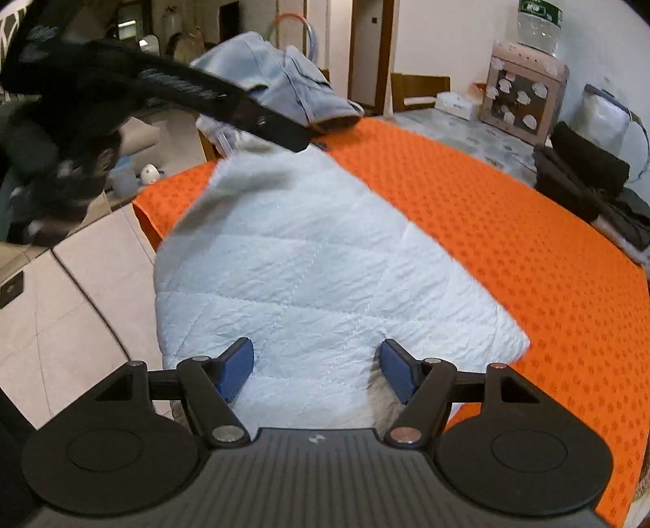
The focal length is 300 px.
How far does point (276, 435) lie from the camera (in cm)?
5.7

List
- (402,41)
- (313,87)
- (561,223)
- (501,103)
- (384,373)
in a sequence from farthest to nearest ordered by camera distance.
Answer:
(402,41)
(501,103)
(313,87)
(561,223)
(384,373)

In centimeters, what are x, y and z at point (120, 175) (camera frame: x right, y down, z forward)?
(-149.6, -74.4, 188.7)

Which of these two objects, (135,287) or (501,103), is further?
(135,287)

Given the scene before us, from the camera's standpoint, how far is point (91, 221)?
5.702ft

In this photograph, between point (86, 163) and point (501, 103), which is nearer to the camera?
point (86, 163)

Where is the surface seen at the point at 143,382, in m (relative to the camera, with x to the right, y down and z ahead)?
(-0.049, 0.031, 0.072)

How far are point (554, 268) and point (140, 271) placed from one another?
1652mm

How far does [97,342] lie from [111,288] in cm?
33.1

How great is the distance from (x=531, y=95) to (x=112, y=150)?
1142 millimetres

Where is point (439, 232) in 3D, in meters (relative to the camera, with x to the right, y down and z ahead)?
(0.167, -0.055, 0.391)

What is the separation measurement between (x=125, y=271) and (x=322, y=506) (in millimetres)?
1705

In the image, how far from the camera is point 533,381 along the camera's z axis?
0.232 m

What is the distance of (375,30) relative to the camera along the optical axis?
113.36 inches

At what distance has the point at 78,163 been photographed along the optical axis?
0.118m

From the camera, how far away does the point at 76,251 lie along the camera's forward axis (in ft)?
4.982

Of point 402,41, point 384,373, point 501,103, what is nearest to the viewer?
point 384,373

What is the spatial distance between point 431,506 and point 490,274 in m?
0.361

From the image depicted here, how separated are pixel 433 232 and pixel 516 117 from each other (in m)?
0.830

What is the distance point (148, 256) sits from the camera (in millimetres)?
1501

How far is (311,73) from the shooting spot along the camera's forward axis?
587 mm

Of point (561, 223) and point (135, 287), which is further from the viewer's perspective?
point (135, 287)

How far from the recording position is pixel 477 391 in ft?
0.263
